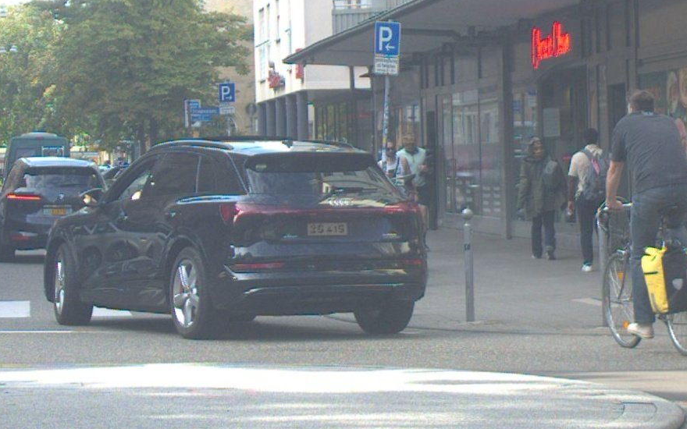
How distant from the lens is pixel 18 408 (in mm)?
13587

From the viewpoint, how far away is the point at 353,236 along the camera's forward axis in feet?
67.7

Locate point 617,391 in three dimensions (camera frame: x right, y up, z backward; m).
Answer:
(1.52, -0.98, -15.00)

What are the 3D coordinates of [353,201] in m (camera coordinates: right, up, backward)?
(0.07, 0.10, -20.94)

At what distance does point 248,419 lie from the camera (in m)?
13.2

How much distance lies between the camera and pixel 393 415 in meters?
13.5

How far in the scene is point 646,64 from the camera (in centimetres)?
3479

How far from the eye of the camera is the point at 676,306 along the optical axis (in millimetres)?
18480

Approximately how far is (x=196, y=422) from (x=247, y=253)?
7.91 m

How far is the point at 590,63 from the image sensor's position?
38368 millimetres

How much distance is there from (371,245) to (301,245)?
540 millimetres

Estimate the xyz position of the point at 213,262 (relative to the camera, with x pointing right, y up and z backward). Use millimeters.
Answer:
(-1044, -383, -21476)

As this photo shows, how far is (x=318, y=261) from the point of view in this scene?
67.0 ft

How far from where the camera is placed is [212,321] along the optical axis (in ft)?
70.4
